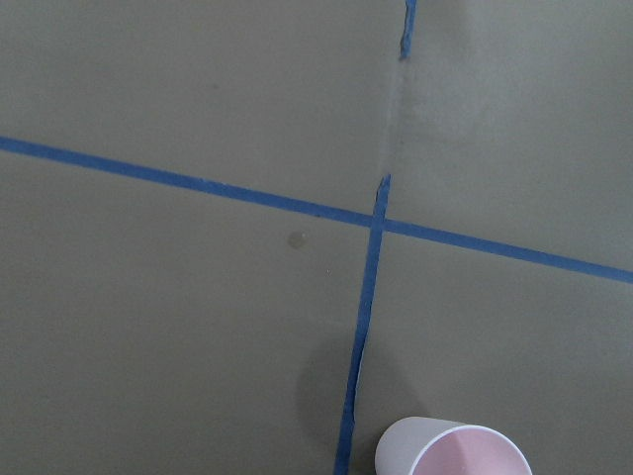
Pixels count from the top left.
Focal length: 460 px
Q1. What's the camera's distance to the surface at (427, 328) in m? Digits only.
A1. 0.342

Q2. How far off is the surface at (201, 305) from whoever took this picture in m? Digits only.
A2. 0.316

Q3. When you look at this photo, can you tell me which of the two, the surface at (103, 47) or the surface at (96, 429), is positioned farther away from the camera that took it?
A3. surface at (103, 47)

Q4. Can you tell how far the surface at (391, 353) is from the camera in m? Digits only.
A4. 0.334

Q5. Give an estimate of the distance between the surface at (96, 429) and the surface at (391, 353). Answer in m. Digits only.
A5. 0.201

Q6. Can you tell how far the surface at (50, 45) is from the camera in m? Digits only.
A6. 0.330

